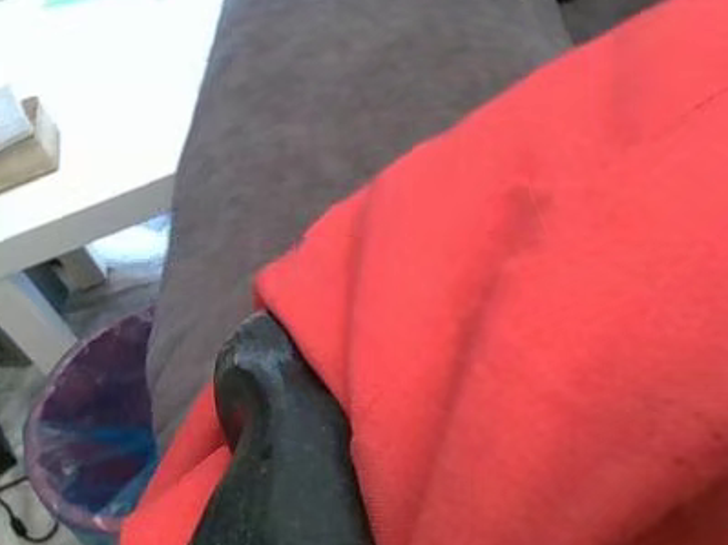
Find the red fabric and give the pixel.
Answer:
[588, 307]

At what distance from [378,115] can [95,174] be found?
1.661 feet

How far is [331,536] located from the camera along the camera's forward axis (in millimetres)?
56

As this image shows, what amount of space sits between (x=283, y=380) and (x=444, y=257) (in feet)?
0.065

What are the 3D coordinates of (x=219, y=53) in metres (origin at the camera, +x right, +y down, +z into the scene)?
(-0.101, -0.152, 0.523)

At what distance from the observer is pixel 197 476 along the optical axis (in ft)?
0.295

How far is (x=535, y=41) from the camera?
50.1 cm

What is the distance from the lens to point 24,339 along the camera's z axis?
2.858 feet

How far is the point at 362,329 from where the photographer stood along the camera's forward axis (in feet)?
0.234

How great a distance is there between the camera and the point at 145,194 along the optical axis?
30.63 inches

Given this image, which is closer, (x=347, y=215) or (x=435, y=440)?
(x=435, y=440)

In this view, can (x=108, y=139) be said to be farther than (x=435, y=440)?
Yes

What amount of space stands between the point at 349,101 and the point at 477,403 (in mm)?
365

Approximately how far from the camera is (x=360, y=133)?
38.6 centimetres

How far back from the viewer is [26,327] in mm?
863

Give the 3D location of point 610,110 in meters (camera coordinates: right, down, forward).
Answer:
(0.025, -0.017, 0.080)

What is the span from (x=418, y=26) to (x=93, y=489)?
0.485m

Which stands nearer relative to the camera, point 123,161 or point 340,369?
point 340,369
